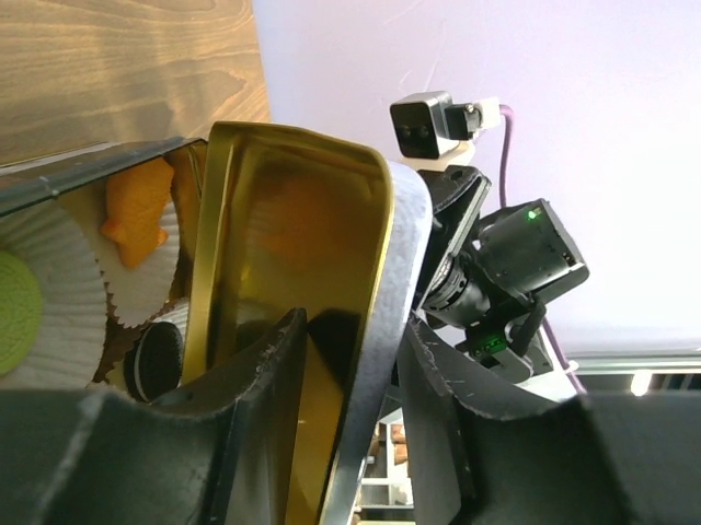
Find the distance between the green cookie and the camera. No need to be exact. Answer: The camera is 151 mm from the green cookie.
The green cookie sideways from the fingers: how far? No need to be exact. Answer: 117 mm left or so.
